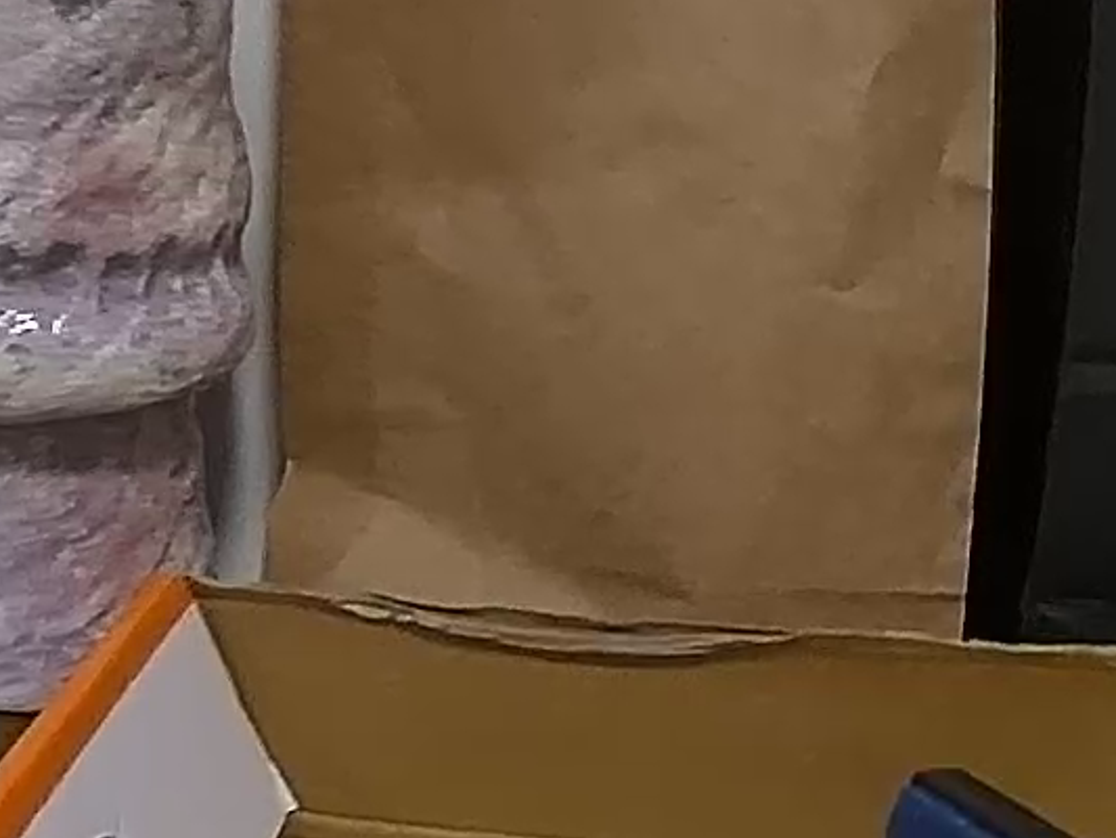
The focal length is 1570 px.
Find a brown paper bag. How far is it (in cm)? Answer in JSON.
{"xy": [637, 82], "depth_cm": 41.4}
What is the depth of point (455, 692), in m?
0.366
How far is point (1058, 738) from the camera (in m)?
0.343
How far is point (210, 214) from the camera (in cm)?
42.2
